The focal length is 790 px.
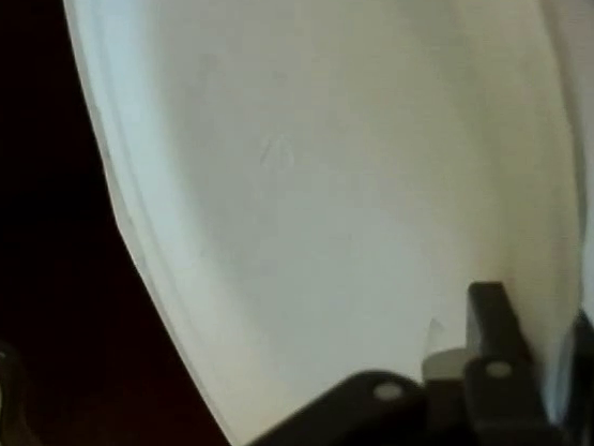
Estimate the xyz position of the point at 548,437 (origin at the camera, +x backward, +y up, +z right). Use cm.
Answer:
(-9.8, -2.8, 3.2)

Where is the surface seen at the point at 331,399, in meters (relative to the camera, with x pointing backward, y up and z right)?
(-0.119, -0.027, 0.005)

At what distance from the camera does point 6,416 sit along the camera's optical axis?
1.259 feet

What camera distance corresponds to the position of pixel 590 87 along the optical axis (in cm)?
19.0

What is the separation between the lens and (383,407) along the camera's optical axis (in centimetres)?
11.3

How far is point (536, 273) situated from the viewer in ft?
0.46

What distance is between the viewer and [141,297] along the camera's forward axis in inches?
16.87

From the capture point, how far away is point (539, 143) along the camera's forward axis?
0.426 ft

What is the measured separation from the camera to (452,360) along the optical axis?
142 millimetres

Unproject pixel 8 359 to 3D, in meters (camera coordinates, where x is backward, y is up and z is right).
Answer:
(-0.398, -0.067, -0.139)

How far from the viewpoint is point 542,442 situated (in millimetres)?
97

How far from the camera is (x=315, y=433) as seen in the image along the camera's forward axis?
4.29 inches

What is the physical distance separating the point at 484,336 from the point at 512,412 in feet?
0.11
